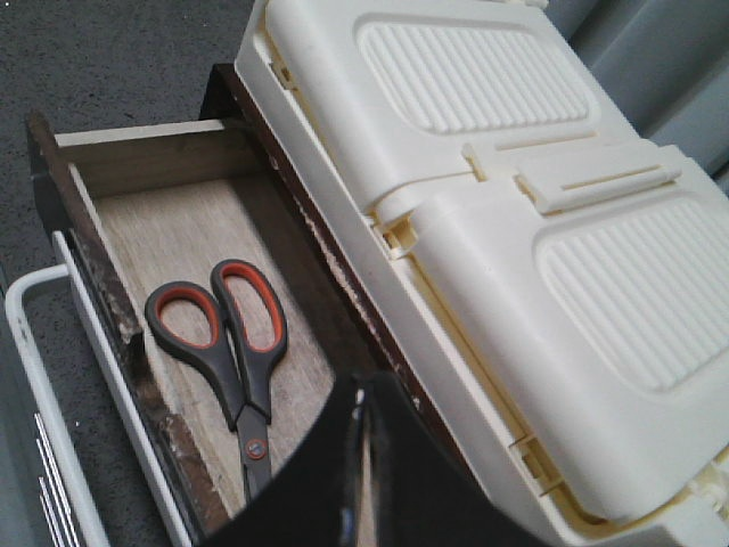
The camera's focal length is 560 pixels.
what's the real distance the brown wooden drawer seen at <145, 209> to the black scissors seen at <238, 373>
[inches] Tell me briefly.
approx 5.0 inches

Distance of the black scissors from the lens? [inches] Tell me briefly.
That's 12.5 inches.

